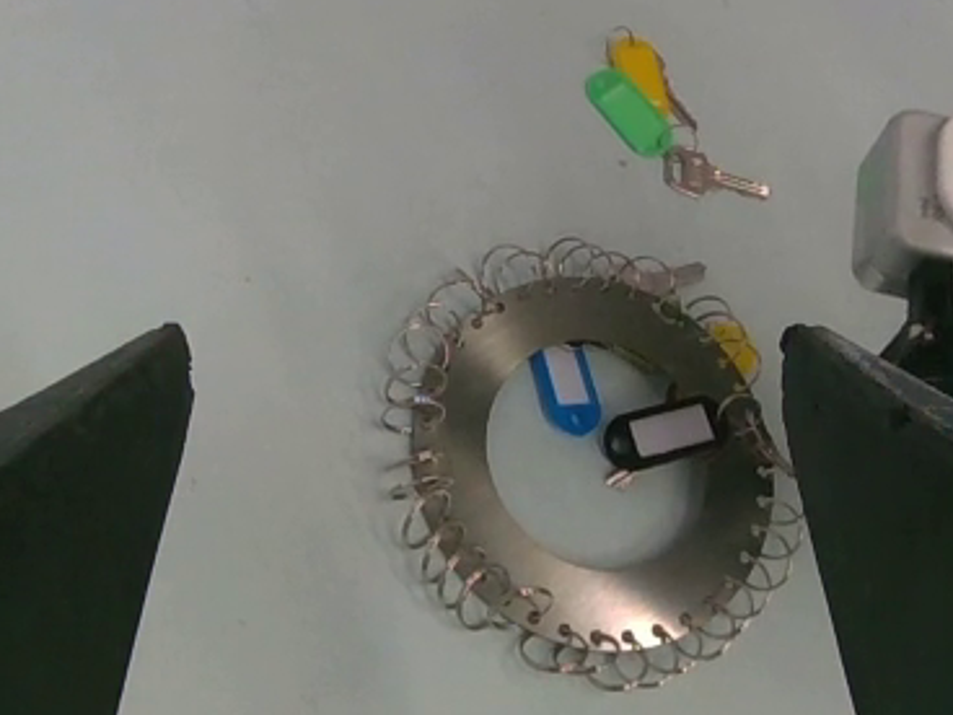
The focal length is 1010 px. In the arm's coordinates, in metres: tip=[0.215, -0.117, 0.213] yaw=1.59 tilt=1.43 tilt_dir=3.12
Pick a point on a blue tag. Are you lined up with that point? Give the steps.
Blue tag: pixel (571, 402)
Where the gripper would land if it went straight down: (304, 613)
Gap right in the image ≈ 0.091 m
Gap up in the image ≈ 0.079 m
Image right, in the arm's axes = (cos(yaw), sin(yaw)) = (cos(1.59), sin(1.59)) = (-0.019, 1.000)
Image up, in the arm's axes = (-sin(yaw), cos(yaw)) = (-1.000, -0.019)
Move = gap right * image right + gap up * image up = 0.091 * (-0.019, 1.000) + 0.079 * (-1.000, -0.019) = (-0.081, 0.089) m
New position = tip + move = (0.215, -0.117) + (-0.081, 0.089) = (0.134, -0.028) m
Distance to move = sqrt((-0.081)^2 + 0.089^2) = 0.120 m
Lined up (within 0.02 m)? 0.120 >= 0.02, so no
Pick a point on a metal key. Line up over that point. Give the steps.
Metal key: pixel (690, 174)
Where the gripper would land if it went straight down: (304, 613)
Gap right in the image ≈ 0.154 m
Gap up in the image ≈ 0.195 m
Image right, in the arm's axes = (cos(yaw), sin(yaw)) = (cos(1.59), sin(1.59)) = (-0.019, 1.000)
Image up, in the arm's axes = (-sin(yaw), cos(yaw)) = (-1.000, -0.019)
Move = gap right * image right + gap up * image up = 0.154 * (-0.019, 1.000) + 0.195 * (-1.000, -0.019) = (-0.198, 0.150) m
New position = tip + move = (0.215, -0.117) + (-0.198, 0.150) = (0.017, 0.033) m
Distance to move = sqrt((-0.198)^2 + 0.150^2) = 0.248 m
Lined up already (within 0.02 m)? 0.248 >= 0.02, so no
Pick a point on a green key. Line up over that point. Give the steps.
Green key: pixel (627, 110)
Where the gripper would land if it went straight down: (304, 613)
Gap right in the image ≈ 0.124 m
Gap up in the image ≈ 0.222 m
Image right, in the arm's axes = (cos(yaw), sin(yaw)) = (cos(1.59), sin(1.59)) = (-0.019, 1.000)
Image up, in the arm's axes = (-sin(yaw), cos(yaw)) = (-1.000, -0.019)
Move = gap right * image right + gap up * image up = 0.124 * (-0.019, 1.000) + 0.222 * (-1.000, -0.019) = (-0.224, 0.120) m
New position = tip + move = (0.215, -0.117) + (-0.224, 0.120) = (-0.009, 0.003) m
Distance to move = sqrt((-0.224)^2 + 0.120^2) = 0.254 m
Lined up already (within 0.02 m)? 0.254 >= 0.02, so no
